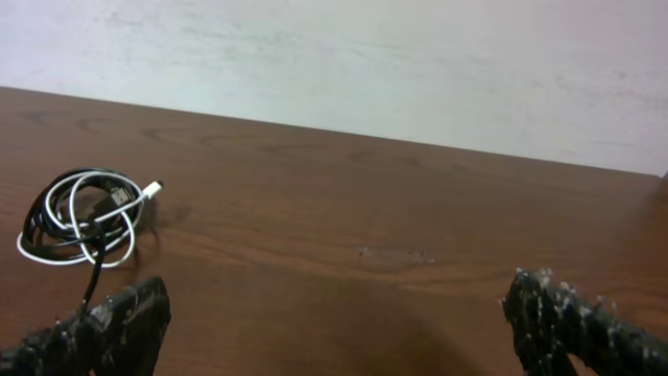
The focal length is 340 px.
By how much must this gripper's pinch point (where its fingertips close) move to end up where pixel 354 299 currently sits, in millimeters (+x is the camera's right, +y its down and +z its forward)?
(22, 66, 209)

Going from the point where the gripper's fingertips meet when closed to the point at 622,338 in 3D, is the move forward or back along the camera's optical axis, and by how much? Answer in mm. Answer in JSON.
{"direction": "back", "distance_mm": 33}

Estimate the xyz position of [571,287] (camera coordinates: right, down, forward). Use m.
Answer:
(0.247, 0.104, 0.344)

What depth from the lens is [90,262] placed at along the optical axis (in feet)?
1.004

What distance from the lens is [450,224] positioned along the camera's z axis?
41.5 centimetres

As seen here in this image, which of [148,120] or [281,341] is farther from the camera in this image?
[148,120]

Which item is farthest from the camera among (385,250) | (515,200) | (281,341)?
(515,200)

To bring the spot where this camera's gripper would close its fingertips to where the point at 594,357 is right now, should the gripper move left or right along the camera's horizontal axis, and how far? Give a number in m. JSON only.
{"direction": "right", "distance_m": 0.051}

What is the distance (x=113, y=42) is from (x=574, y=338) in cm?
71.1

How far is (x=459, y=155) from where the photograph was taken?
0.589 metres

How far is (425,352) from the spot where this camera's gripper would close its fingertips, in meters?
0.212

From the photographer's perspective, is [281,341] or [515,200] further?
[515,200]

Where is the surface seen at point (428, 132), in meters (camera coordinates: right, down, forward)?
(0.175, -0.097, 0.605)

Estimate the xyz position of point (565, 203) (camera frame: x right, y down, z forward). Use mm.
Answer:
(343, 24, 491)

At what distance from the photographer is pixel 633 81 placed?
21.00 inches

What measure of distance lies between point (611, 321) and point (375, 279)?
268mm

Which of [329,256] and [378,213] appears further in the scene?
[378,213]

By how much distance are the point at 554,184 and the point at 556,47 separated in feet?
0.695

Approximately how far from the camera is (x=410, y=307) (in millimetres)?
303

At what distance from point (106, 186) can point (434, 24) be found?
492 millimetres

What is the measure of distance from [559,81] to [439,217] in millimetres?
334

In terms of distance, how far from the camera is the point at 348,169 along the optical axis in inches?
19.81

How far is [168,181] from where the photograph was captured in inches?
16.88

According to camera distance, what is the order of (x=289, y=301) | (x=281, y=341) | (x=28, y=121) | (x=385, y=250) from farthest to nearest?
(x=28, y=121)
(x=385, y=250)
(x=289, y=301)
(x=281, y=341)

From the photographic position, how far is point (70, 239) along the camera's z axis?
0.992ft

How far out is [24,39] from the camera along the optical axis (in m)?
0.583

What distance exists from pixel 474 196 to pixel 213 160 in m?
0.374
